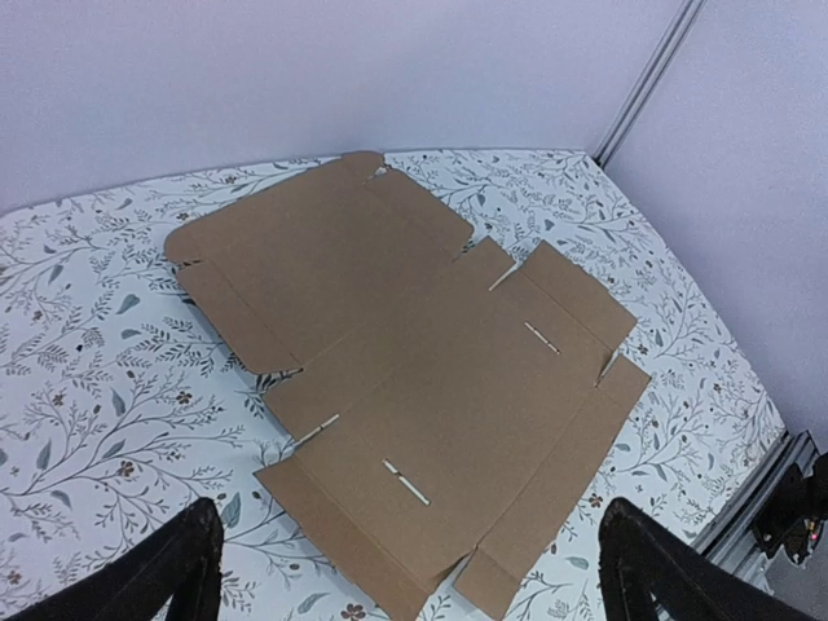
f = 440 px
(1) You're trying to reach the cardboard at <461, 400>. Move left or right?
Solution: right
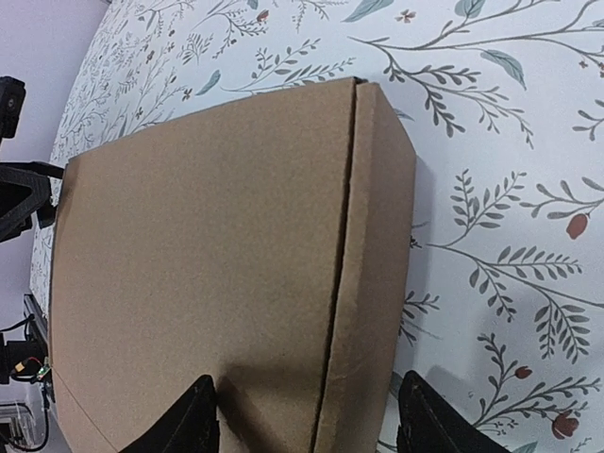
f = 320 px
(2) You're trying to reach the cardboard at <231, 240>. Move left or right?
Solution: left
